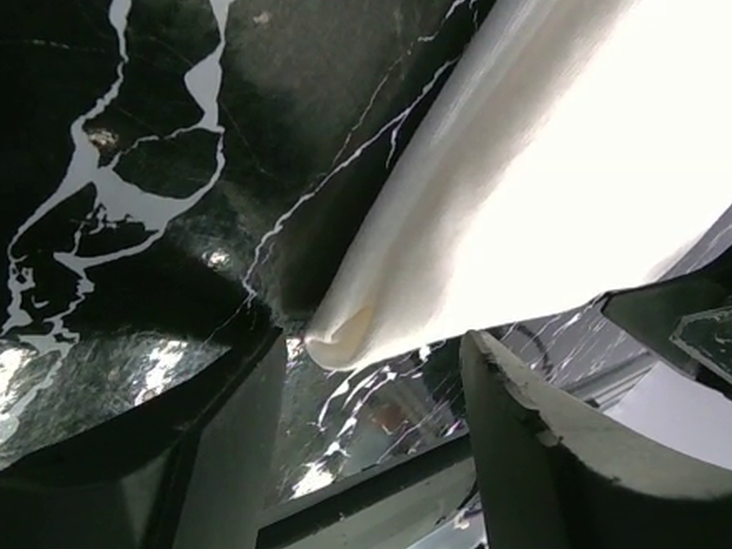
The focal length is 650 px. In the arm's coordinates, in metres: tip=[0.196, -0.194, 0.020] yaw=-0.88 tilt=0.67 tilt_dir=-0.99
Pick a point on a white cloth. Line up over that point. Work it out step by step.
White cloth: at (623, 20)
Where the gripper would land: (366, 344)
Error right in the image ≈ 0.066 m
Error up in the image ≈ 0.057 m
Image right, in the arm's axes = (cos(yaw), sin(yaw)) = (cos(-0.88), sin(-0.88)) = (0.637, -0.771)
Image up, in the arm's axes = (-sin(yaw), cos(yaw)) = (0.771, 0.637)
Move = error right · image right + error up · image up = 0.066 · (0.637, -0.771) + 0.057 · (0.771, 0.637) = (0.086, -0.015) m
Target = tip + move = (0.196, -0.194) + (0.086, -0.015) = (0.282, -0.209) m
Distance to move = √(0.086² + (-0.015)²) = 0.087 m
Already lined up (within 0.02 m)? 0.087 ≥ 0.02, so no
